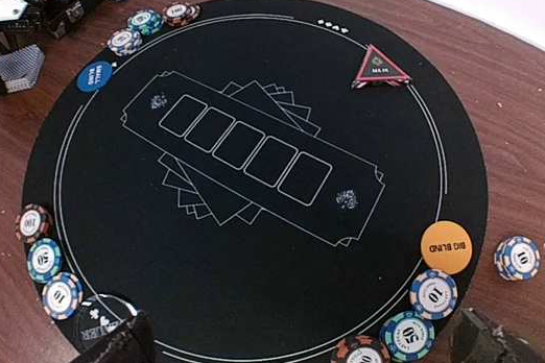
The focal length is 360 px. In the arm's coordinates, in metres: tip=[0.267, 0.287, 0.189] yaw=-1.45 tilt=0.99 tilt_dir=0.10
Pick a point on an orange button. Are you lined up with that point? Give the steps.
Orange button: pixel (445, 241)
Where the gripper would land if lowered vertically: (301, 348)
Error right in the picture ≈ 0.126 m
Error up in the picture ≈ 0.081 m
Picture right, in the arm's axes = (cos(yaw), sin(yaw)) = (cos(-1.45), sin(-1.45)) = (0.121, -0.993)
Picture up, in the arm's axes = (-sin(yaw), cos(yaw)) = (0.993, 0.121)
Move = error right · picture right + error up · picture up = 0.126 · (0.121, -0.993) + 0.081 · (0.993, 0.121) = (0.096, -0.115) m
Target = tip + move = (0.267, 0.287) + (0.096, -0.115) = (0.363, 0.172) m
Length of the move = √(0.096² + (-0.115)²) = 0.150 m
Lined up (within 0.02 m)? 0.150 ≥ 0.02, so no
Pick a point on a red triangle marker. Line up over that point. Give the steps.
Red triangle marker: pixel (380, 69)
Where the gripper would land if lowered vertically: (301, 348)
Error right in the picture ≈ 0.091 m
Error up in the picture ≈ 0.273 m
Picture right, in the arm's axes = (cos(yaw), sin(yaw)) = (cos(-1.45), sin(-1.45)) = (0.121, -0.993)
Picture up, in the arm's axes = (-sin(yaw), cos(yaw)) = (0.993, 0.121)
Move = error right · picture right + error up · picture up = 0.091 · (0.121, -0.993) + 0.273 · (0.993, 0.121) = (0.282, -0.057) m
Target = tip + move = (0.267, 0.287) + (0.282, -0.057) = (0.549, 0.230) m
Length of the move = √(0.282² + (-0.057)²) = 0.288 m
Already lined up (within 0.02 m)? 0.288 ≥ 0.02, so no
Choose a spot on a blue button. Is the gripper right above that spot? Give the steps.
Blue button: pixel (97, 74)
Where the gripper would land if lowered vertically: (301, 348)
Error right in the picture ≈ -0.242 m
Error up in the picture ≈ 0.278 m
Picture right, in the arm's axes = (cos(yaw), sin(yaw)) = (cos(-1.45), sin(-1.45)) = (0.121, -0.993)
Picture up, in the arm's axes = (-sin(yaw), cos(yaw)) = (0.993, 0.121)
Move = error right · picture right + error up · picture up = -0.242 · (0.121, -0.993) + 0.278 · (0.993, 0.121) = (0.247, 0.274) m
Target = tip + move = (0.267, 0.287) + (0.247, 0.274) = (0.514, 0.561) m
Length of the move = √(0.247² + 0.274²) = 0.369 m
Lined up (within 0.02 m)? 0.369 ≥ 0.02, so no
